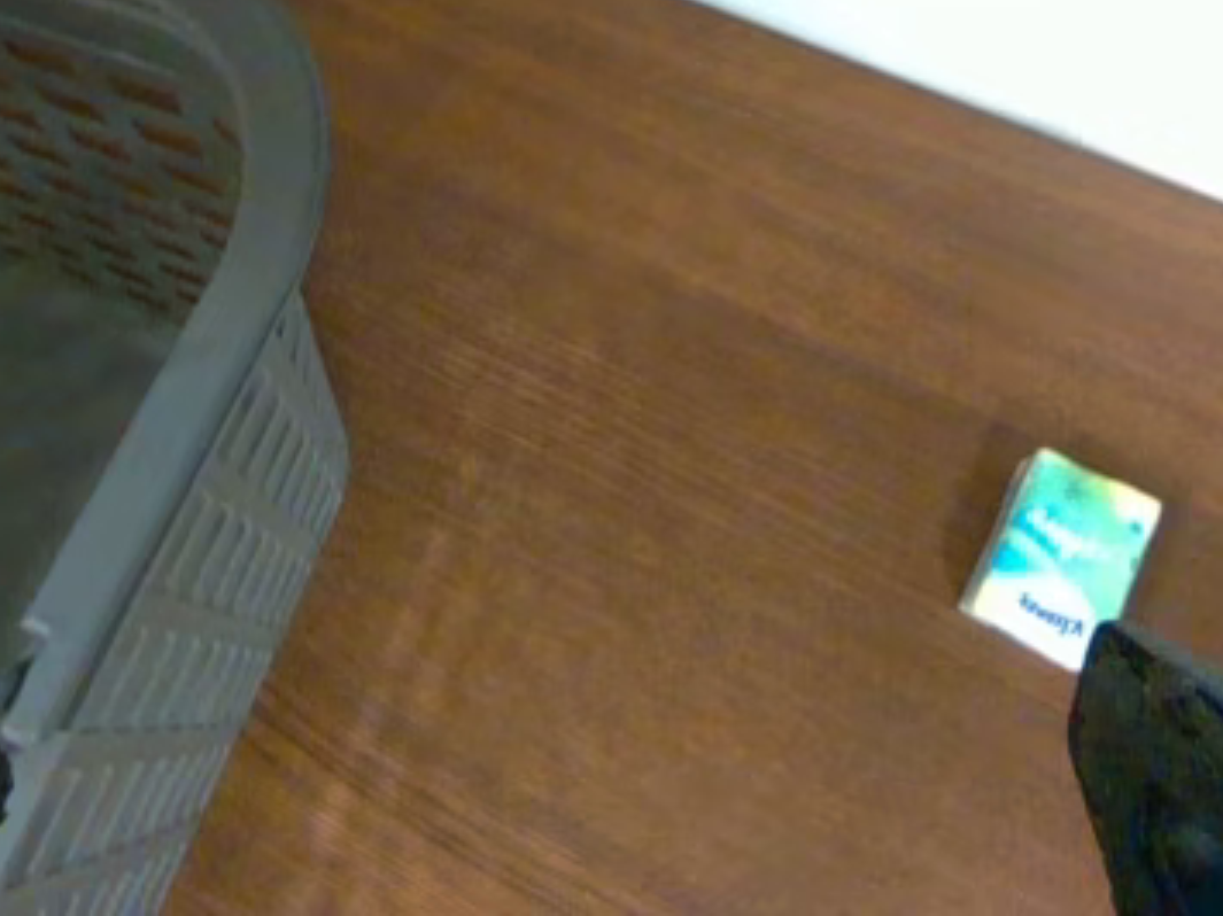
1. I'm about to grab the small teal packet. How wide is it? No need to be exact.
About 5 cm.
2. How long is the small teal packet, measured along its longest visible side? No need to be exact.
It comes to about 8 cm.
3. Estimate the distance between the camera and the small teal packet. No need to be exact.
Estimated at 46 cm.
